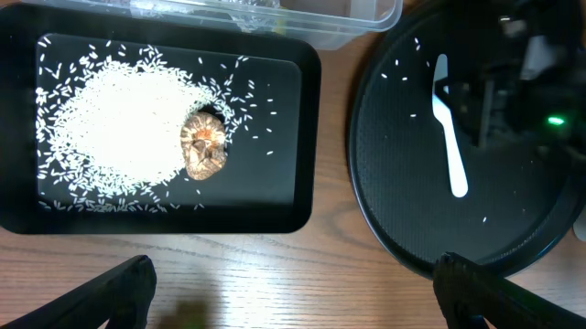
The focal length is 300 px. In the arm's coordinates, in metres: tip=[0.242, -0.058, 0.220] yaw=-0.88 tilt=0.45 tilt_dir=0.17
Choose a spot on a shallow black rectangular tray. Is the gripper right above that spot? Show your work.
Shallow black rectangular tray: at (257, 195)
Going straight down, the gripper lands at: (245, 181)
Error right in the image: about 0.014 m
Error up in the image: about -0.015 m
Image right, in the arm's axes = (cos(yaw), sin(yaw)) = (cos(-0.88), sin(-0.88)) = (0.637, -0.771)
Image up, in the arm's axes = (-sin(yaw), cos(yaw)) = (0.771, 0.637)
Move = error right * image right + error up * image up = 0.014 * (0.637, -0.771) + (-0.015) * (0.771, 0.637) = (-0.003, -0.020) m
Target = tip + move = (0.242, -0.058) + (-0.003, -0.020) = (0.239, -0.078) m
Distance to move = sqrt((-0.003)^2 + (-0.020)^2) = 0.02022 m
Lined up (within 0.02 m)? 0.02022 >= 0.02, so no
